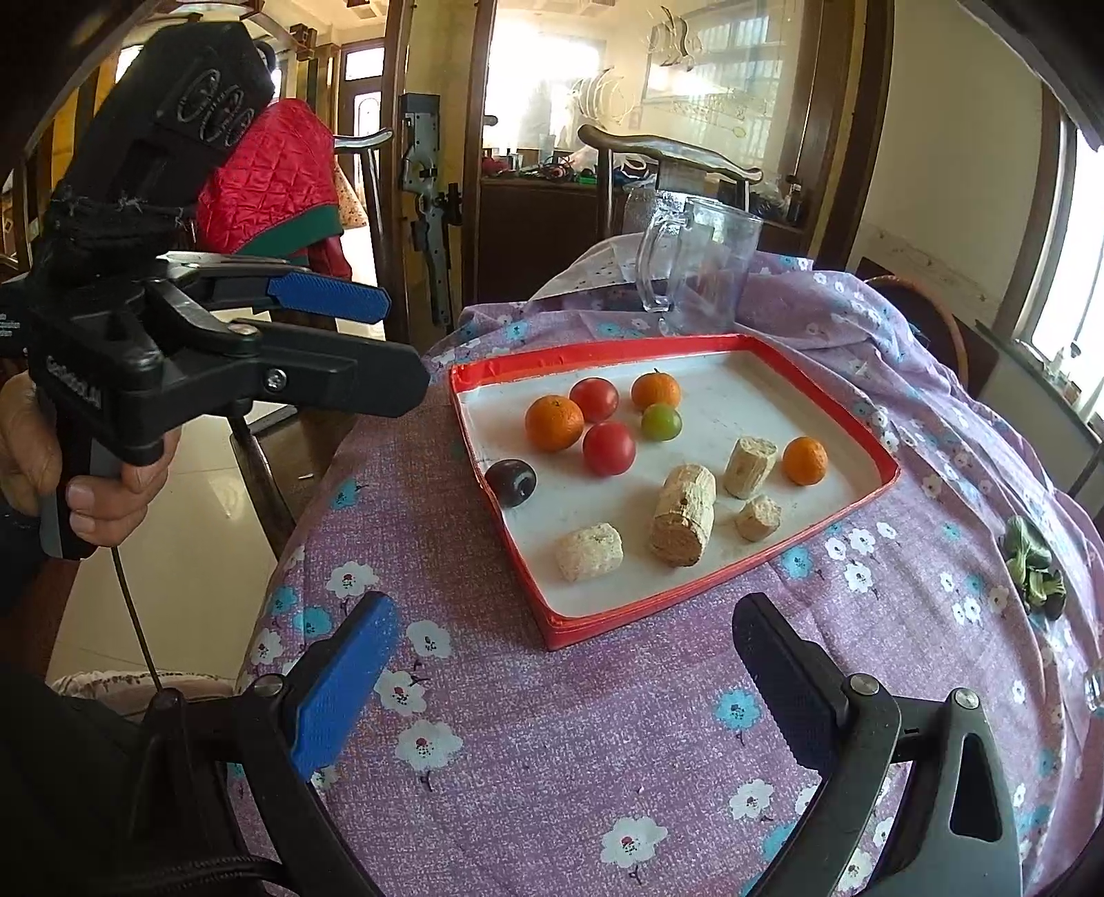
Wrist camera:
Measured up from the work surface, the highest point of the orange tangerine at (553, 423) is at 3 centimetres.
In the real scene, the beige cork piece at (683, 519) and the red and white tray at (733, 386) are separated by 21 centimetres, point to point.
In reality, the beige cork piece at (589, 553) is 3 centimetres wide.
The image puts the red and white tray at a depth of 36 centimetres.
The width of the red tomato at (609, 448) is 3 centimetres.
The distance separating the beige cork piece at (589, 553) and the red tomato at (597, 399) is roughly 12 centimetres.
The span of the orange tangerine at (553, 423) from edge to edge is 4 centimetres.
